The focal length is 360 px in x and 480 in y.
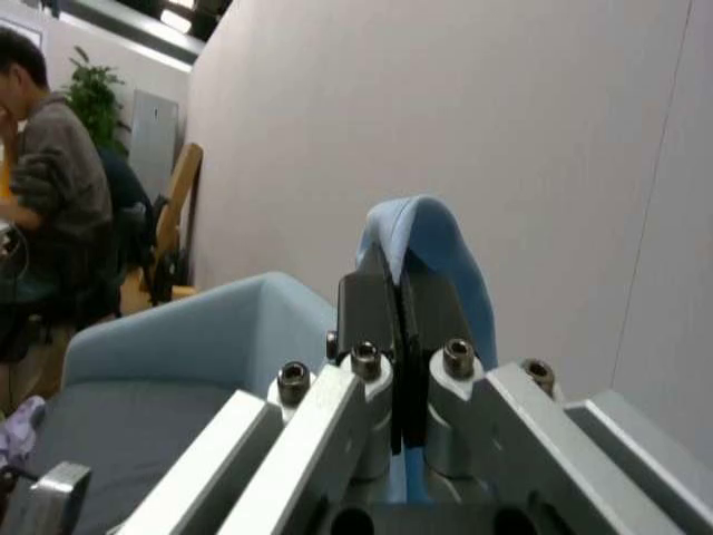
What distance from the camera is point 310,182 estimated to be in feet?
4.669

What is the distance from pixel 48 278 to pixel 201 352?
64.3cm

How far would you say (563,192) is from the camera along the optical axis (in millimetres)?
594

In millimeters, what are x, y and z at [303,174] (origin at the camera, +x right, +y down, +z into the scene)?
(-201, -291, 1480)

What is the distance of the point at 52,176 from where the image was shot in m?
1.335

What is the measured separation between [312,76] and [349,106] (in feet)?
1.208

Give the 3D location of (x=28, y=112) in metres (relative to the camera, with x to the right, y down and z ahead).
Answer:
(-1.298, -0.472, 1.435)

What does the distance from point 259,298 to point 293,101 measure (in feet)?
2.270

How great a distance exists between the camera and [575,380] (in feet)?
1.806

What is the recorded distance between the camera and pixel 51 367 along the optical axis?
1.439 m

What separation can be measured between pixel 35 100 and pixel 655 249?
6.573 feet

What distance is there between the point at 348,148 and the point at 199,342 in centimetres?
77.9

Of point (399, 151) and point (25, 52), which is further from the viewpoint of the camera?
point (25, 52)

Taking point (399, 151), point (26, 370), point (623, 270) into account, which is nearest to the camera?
point (623, 270)

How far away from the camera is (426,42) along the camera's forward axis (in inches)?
36.46

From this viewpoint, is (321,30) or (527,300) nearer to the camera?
(527,300)

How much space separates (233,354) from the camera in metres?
1.416

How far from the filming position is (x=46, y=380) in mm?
1430

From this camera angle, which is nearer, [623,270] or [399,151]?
[623,270]

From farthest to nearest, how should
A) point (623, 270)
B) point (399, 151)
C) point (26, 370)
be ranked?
point (26, 370), point (399, 151), point (623, 270)

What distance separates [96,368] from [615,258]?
1.468 m

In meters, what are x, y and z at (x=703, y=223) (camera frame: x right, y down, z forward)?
(0.436, -0.043, 0.444)

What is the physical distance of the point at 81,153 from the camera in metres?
1.429
